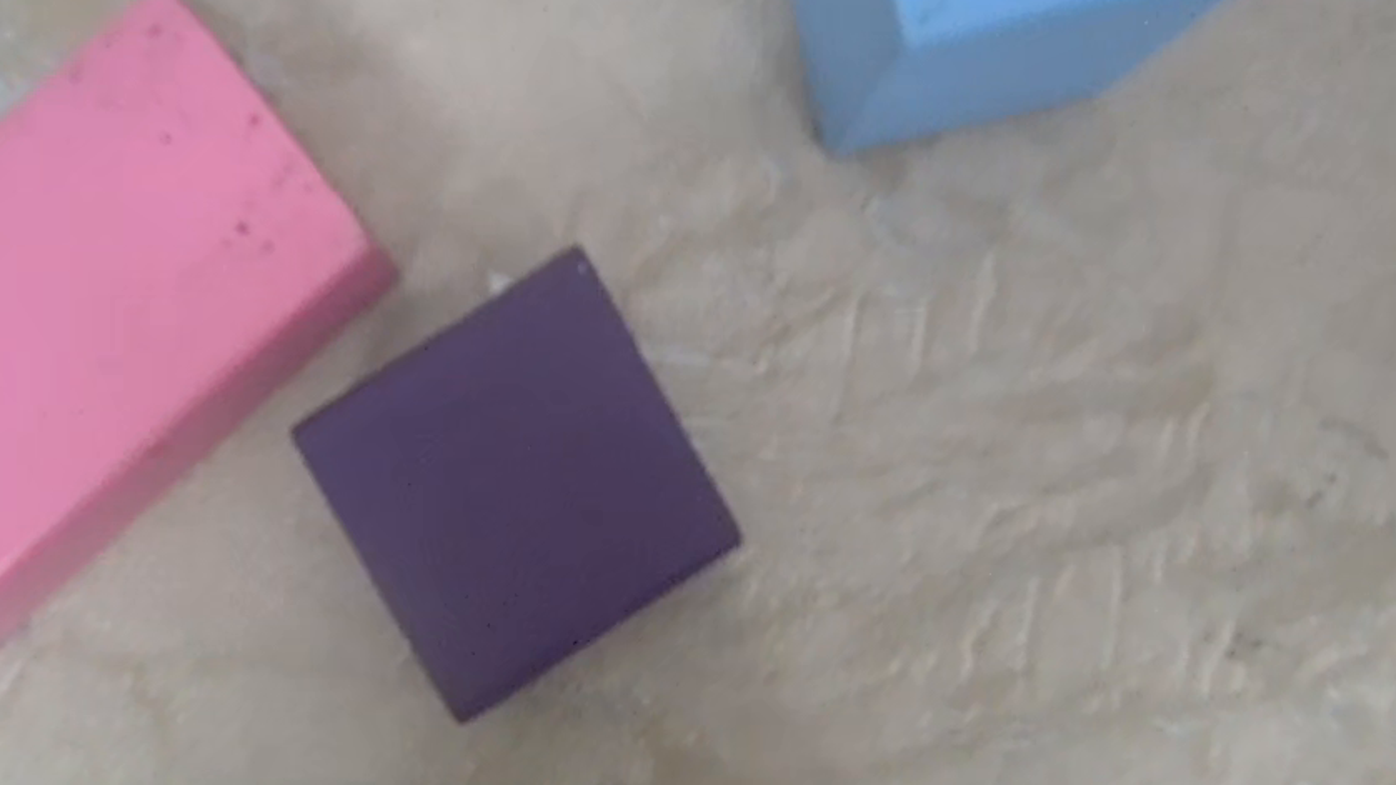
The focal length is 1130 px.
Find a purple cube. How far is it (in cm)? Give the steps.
Location: (507, 464)
Edge pixels: (370, 575), (663, 397)
Apparent size = sqrt((663 - 370)^2 + (575 - 397)^2) = 343 px
True size ≈ 3.0 cm
Distance = focal length * true size / apparent size = 1130 * 3.0 / 343 = 9.9 cm
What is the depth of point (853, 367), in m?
0.118
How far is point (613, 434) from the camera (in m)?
0.102
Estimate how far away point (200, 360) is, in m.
0.100
